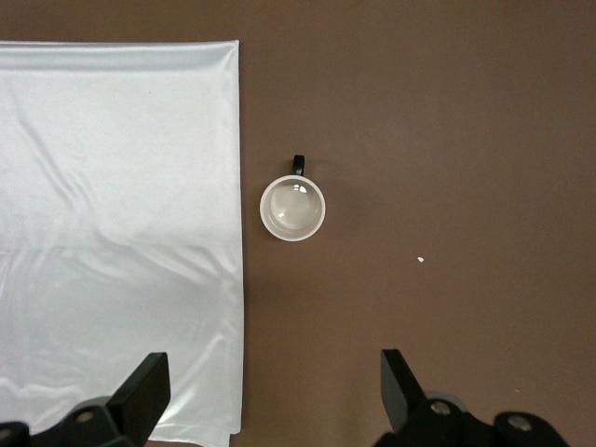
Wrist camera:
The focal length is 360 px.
* **white cloth (x, y):** (113, 185)
* **pixel of the tiny white crumb:** (421, 260)
* **pixel of the white mug:** (291, 207)
